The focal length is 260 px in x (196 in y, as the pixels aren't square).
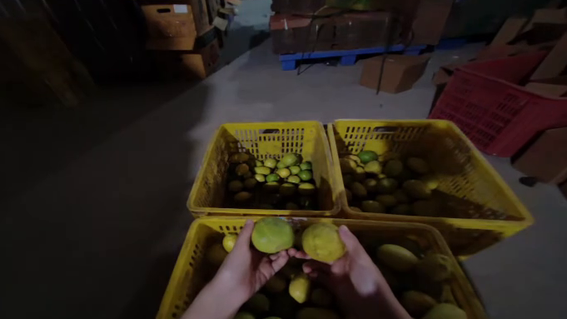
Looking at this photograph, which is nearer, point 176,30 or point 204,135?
point 204,135

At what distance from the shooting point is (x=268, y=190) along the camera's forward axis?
91.6 centimetres

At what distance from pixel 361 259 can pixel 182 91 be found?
1839 millimetres

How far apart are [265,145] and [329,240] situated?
28.24 inches

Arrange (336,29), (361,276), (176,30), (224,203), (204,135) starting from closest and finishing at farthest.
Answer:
(361,276)
(224,203)
(204,135)
(176,30)
(336,29)

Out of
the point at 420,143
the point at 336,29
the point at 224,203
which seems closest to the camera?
the point at 224,203

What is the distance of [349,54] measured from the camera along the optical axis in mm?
1981

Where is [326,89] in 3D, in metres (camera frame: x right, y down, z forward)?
(0.240, -0.559, 1.745)

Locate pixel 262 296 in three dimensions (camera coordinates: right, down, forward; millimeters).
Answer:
(-43, 360, 488)

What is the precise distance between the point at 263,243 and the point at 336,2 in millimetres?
2465

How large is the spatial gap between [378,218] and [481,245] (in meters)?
0.274

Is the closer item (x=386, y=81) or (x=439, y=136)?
(x=439, y=136)

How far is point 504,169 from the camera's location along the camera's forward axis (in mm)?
1158

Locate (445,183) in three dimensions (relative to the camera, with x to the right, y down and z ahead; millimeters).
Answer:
(476, 105, 889)

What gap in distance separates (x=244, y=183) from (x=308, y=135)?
32.2cm

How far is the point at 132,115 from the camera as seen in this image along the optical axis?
151.4 centimetres

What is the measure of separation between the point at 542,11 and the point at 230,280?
273.6 cm

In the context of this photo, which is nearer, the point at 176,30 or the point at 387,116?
the point at 387,116

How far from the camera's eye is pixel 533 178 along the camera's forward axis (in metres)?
1.140

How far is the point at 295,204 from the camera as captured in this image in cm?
85.6

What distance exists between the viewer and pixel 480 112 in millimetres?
1217

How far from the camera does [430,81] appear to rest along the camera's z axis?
6.014ft

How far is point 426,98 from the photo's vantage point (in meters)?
1.691
